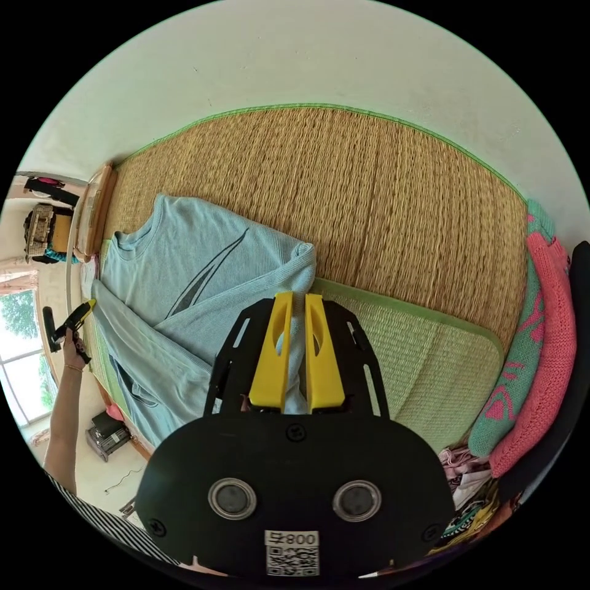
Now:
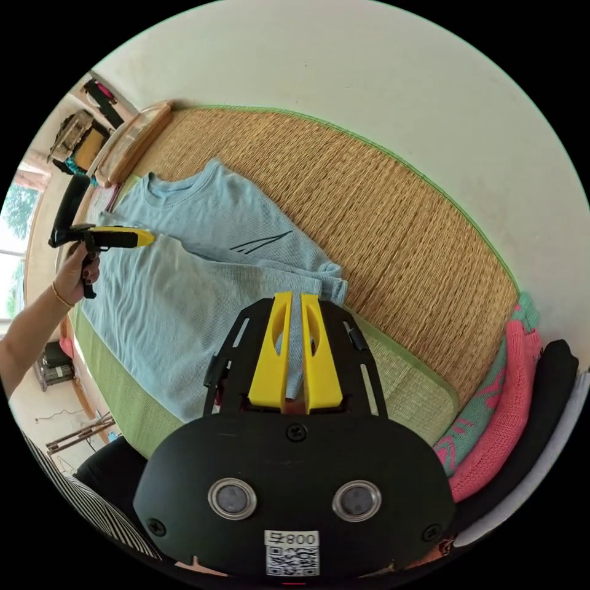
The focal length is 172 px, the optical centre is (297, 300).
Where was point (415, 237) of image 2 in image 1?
[387, 177]
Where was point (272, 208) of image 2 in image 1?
[223, 213]
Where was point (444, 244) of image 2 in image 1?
[424, 173]
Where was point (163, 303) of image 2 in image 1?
[166, 345]
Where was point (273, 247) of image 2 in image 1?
[239, 252]
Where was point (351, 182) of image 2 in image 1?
[293, 151]
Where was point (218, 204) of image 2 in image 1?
[177, 233]
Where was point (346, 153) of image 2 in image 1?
[277, 126]
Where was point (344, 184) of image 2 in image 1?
[286, 156]
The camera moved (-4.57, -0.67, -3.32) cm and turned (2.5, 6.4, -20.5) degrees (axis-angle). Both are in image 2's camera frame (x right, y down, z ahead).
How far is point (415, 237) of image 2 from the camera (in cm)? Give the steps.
In image 1: (387, 177)
Lens distortion: too large to triangulate
Depth ≈ 24.6 cm
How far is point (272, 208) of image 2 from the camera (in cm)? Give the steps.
In image 1: (223, 213)
Lens distortion: too large to triangulate
Depth ≈ 26.0 cm
